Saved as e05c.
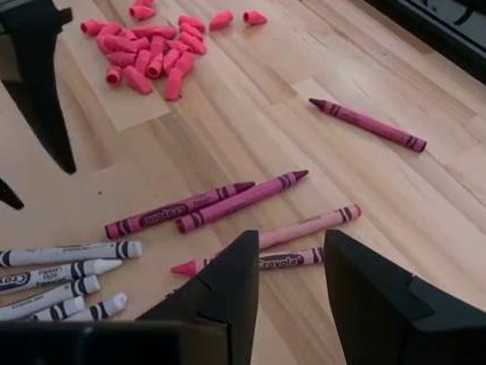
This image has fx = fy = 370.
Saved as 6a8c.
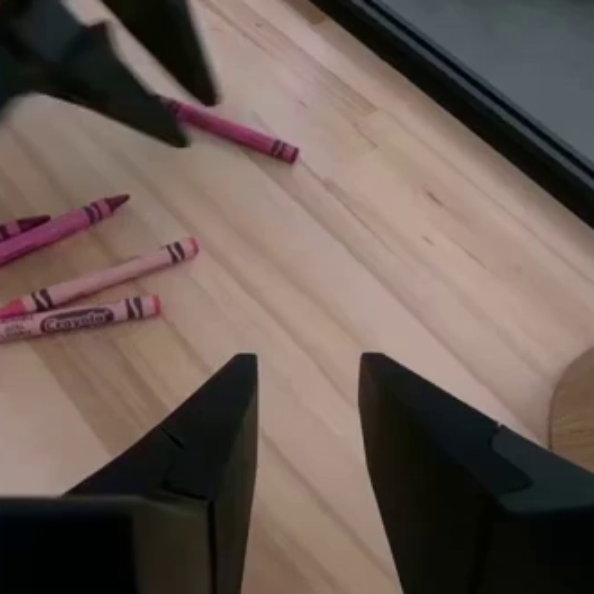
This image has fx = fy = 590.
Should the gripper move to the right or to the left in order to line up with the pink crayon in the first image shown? right
